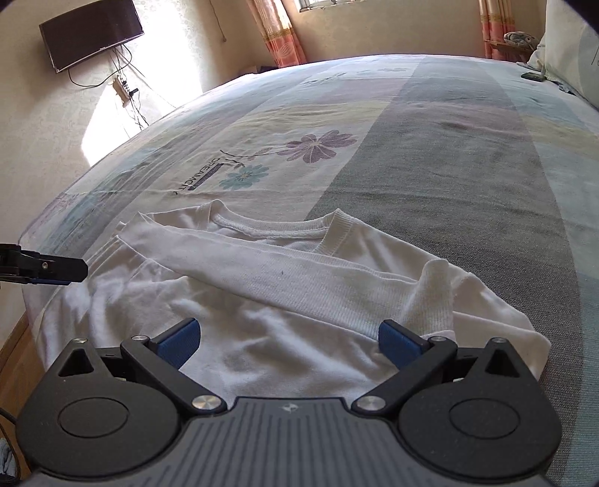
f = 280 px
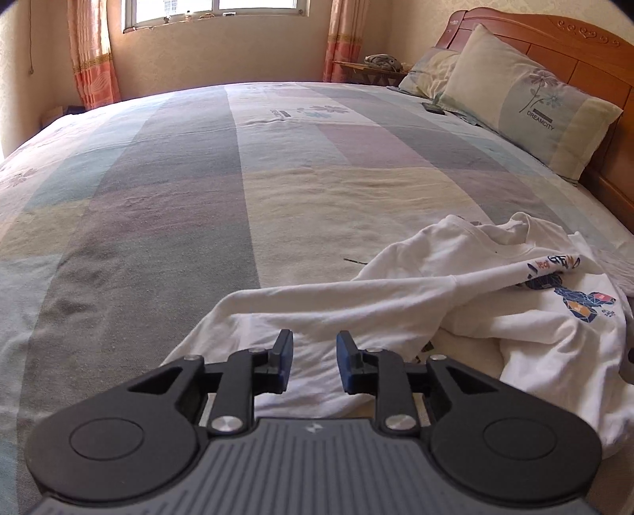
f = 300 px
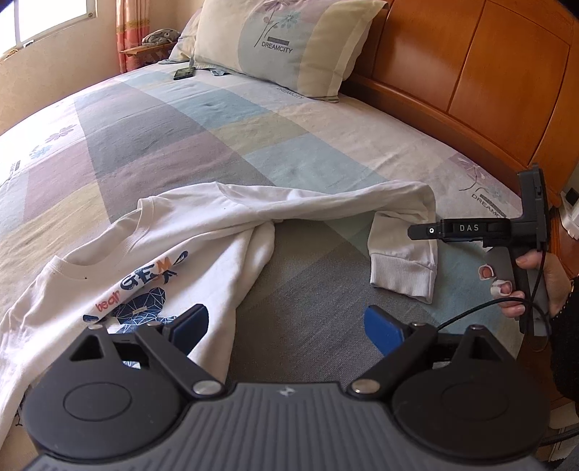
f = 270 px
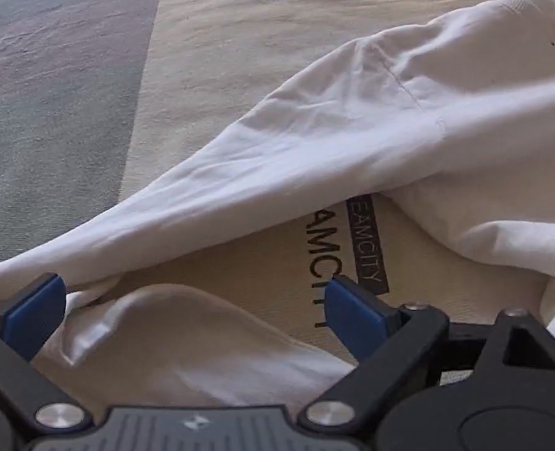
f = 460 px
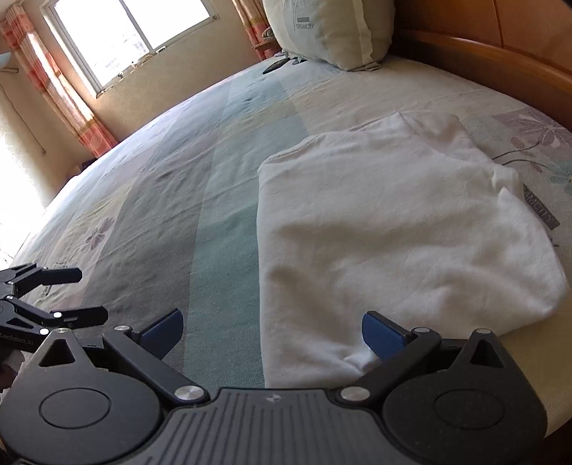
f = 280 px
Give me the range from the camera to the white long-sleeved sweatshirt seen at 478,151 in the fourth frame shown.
212 mm

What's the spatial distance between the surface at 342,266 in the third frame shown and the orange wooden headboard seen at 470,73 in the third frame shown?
617 mm

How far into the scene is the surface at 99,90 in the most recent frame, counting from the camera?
2075 mm

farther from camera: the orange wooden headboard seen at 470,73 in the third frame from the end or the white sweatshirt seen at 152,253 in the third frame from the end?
the orange wooden headboard

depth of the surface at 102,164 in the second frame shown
424 mm

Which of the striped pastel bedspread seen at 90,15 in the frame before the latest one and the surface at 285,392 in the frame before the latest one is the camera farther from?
the striped pastel bedspread seen at 90,15 in the frame before the latest one

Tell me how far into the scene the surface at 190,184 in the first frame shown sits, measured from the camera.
401 mm

